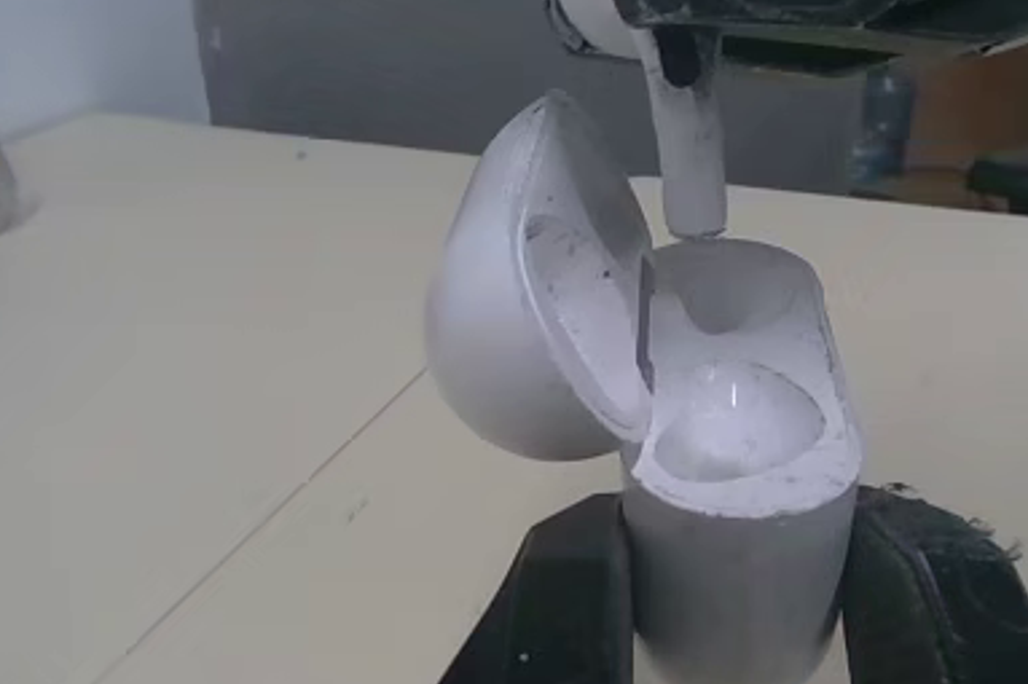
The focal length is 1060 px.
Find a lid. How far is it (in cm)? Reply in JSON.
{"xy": [535, 299], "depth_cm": 8.3}
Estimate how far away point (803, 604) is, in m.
0.087
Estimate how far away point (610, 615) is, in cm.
7.4
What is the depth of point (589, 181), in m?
0.099
